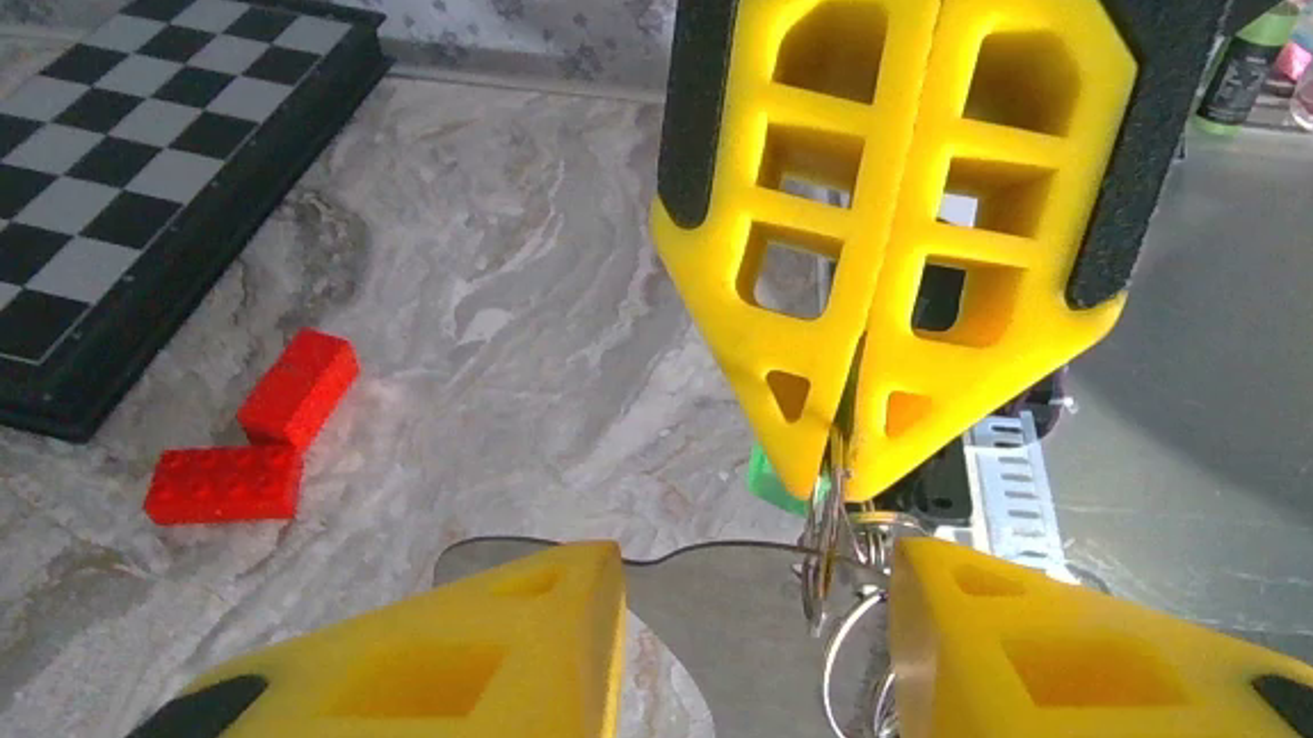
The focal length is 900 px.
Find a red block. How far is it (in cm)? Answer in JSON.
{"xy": [316, 369], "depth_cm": 46.9}
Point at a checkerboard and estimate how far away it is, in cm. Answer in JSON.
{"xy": [154, 145], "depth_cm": 55.2}
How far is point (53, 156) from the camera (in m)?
0.54
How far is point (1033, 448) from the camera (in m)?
0.52
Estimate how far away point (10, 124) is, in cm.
55.1
